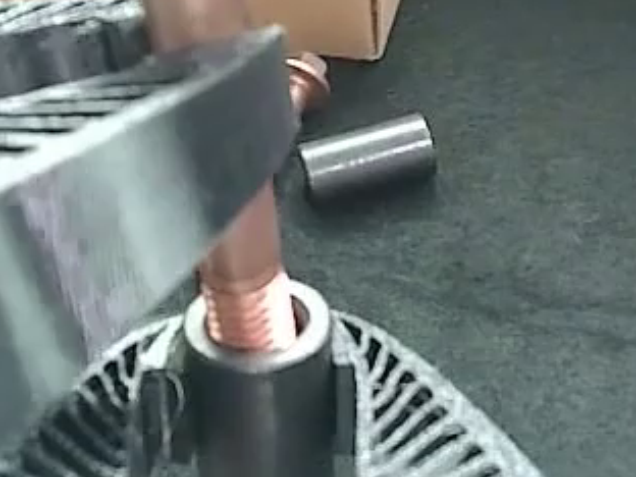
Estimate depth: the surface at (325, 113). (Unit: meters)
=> Somewhere near 0.288 meters.
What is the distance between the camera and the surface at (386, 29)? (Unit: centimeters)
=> Roughly 30.0 centimeters from the viewpoint.
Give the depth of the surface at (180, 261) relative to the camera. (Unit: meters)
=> It's about 0.079 meters away.
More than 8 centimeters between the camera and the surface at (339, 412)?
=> yes
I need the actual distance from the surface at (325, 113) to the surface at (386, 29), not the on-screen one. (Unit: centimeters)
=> 3.7 centimeters or so.
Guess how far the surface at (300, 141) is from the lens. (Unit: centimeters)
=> The camera is 28.0 centimeters from the surface at (300, 141).
